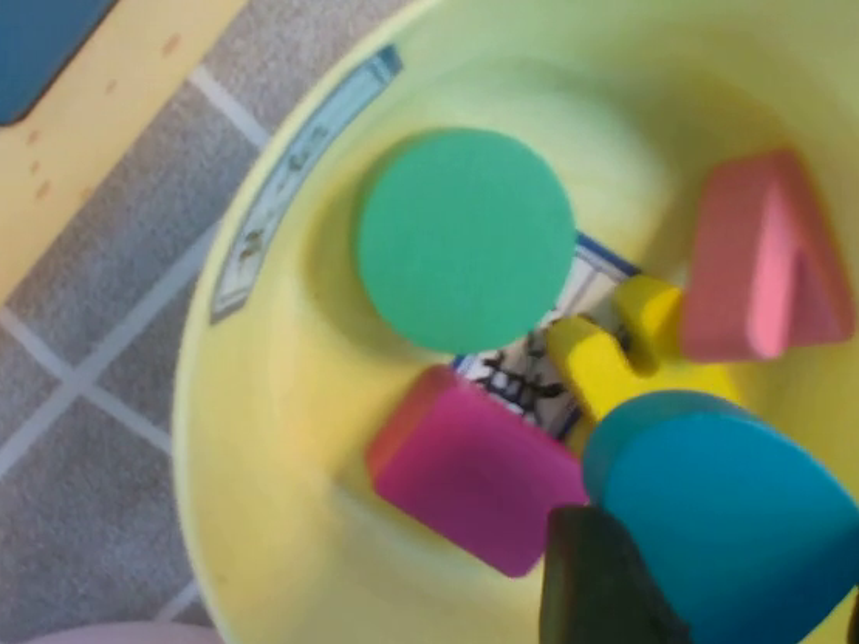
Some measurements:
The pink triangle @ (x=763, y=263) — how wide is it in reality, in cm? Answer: 2 centimetres
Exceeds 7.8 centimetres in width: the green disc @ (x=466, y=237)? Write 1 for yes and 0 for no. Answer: 0
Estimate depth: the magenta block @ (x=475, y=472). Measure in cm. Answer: 15 centimetres
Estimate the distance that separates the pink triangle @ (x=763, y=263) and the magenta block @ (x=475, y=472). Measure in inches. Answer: 2 inches
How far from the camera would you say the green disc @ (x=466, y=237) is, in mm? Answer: 139 millimetres
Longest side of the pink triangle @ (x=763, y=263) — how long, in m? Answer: 0.03 metres
